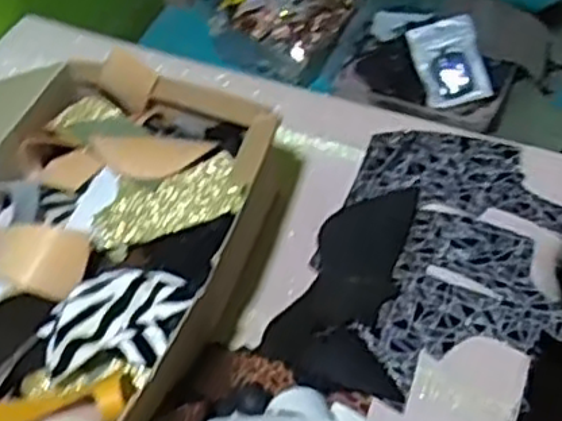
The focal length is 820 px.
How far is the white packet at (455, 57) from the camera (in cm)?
90.8
